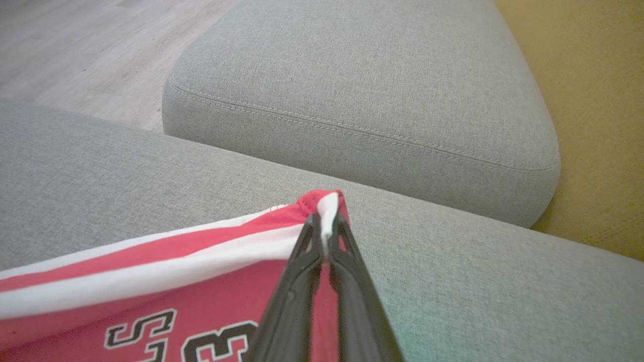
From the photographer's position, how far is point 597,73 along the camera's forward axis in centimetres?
31.7

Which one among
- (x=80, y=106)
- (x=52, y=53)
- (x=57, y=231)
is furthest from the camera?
(x=52, y=53)

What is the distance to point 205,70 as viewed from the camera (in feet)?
1.032

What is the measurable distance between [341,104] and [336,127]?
2.8cm

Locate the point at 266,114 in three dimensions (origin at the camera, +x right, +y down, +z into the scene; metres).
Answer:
(-0.068, -0.106, 0.303)

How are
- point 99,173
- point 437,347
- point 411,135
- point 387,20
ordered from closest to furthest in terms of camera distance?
1. point 437,347
2. point 99,173
3. point 411,135
4. point 387,20

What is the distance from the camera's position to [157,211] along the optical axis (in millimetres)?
160

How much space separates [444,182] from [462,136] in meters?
0.057

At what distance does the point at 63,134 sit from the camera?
0.197 m

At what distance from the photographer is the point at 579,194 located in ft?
1.018

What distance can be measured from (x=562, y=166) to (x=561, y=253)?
0.243 meters

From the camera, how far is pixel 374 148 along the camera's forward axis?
29.5 centimetres

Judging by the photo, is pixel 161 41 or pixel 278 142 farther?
pixel 161 41

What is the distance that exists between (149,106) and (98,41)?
55.6cm

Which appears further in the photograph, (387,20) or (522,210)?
(387,20)

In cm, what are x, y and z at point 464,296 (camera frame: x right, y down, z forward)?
(8.3, 5.6, 14.4)

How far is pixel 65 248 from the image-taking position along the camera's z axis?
144mm

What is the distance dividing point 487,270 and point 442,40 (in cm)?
36.2

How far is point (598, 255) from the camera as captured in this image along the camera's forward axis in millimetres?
186

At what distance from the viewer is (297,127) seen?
0.301m

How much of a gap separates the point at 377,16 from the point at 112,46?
116.4 centimetres

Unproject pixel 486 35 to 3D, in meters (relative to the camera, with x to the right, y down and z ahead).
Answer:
(0.279, -0.283, 0.410)

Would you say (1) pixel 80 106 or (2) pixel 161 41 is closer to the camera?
(1) pixel 80 106
